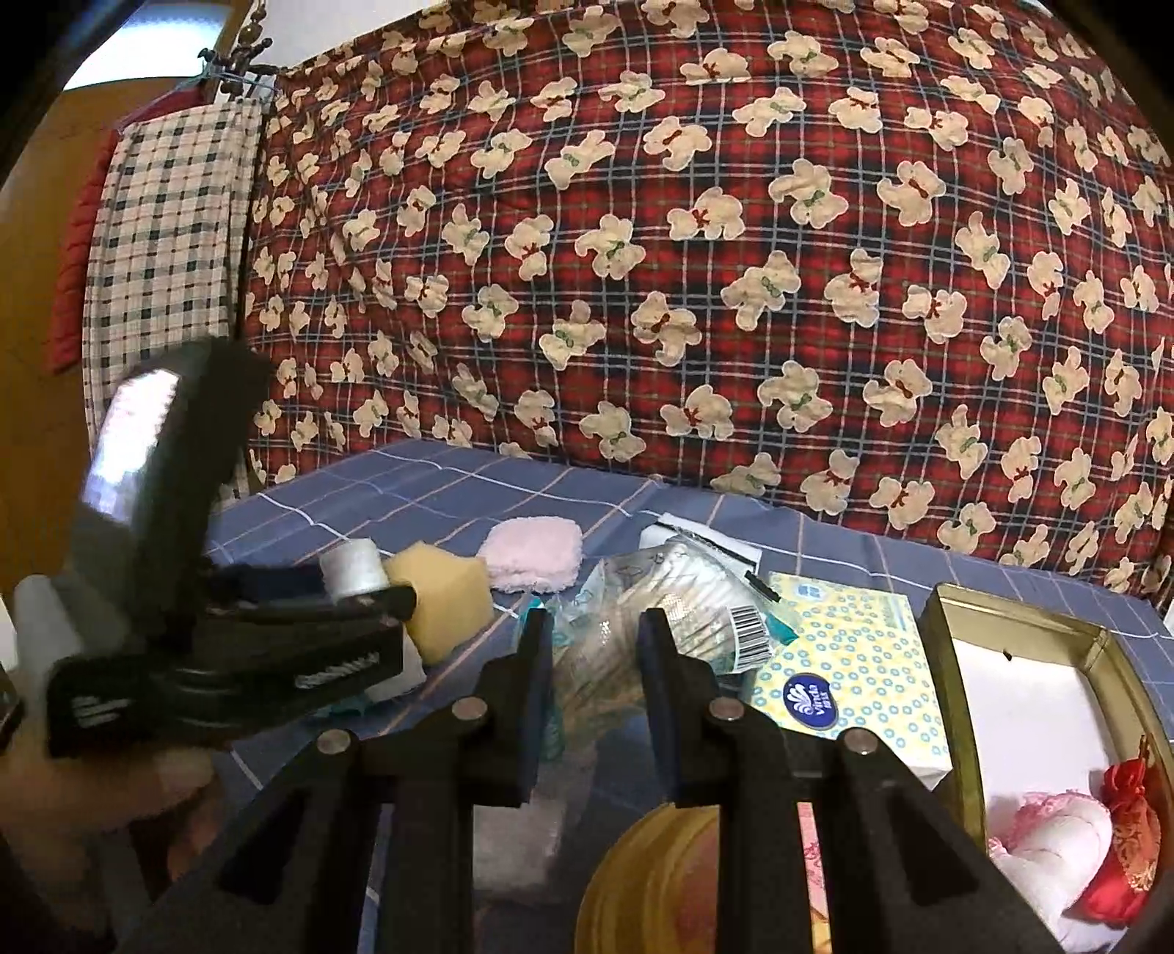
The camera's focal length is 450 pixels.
width of the pink cloth @ column 536, row 555 (meters)	0.07
farther from camera (the pink cloth @ column 536, row 555 vs the yellow dotted tissue pack)	pink cloth
